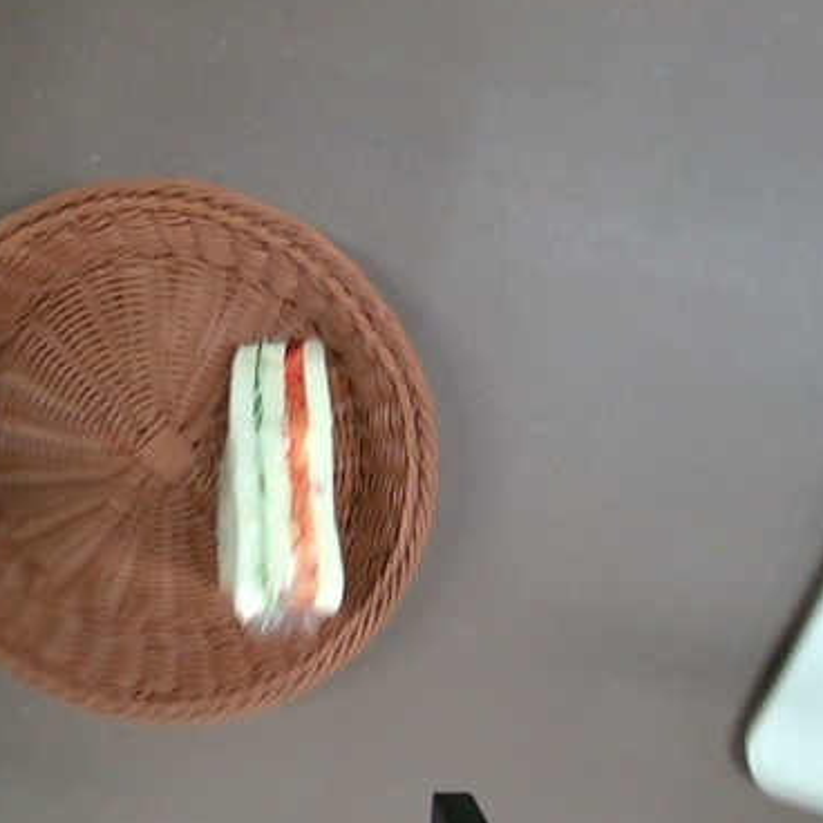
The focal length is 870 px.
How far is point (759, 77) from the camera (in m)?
0.45
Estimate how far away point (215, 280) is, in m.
0.47
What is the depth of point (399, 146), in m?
0.46
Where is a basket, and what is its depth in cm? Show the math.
Pixel: (30, 459)
Edge pixels: (157, 184), (157, 719)
Apparent size = 719 − 184 = 535 px
Actual size ≈ 28.5 cm
Distance from the camera = focal length × actual size / apparent size = 870 × 28.5 / 535 = 46.3 cm
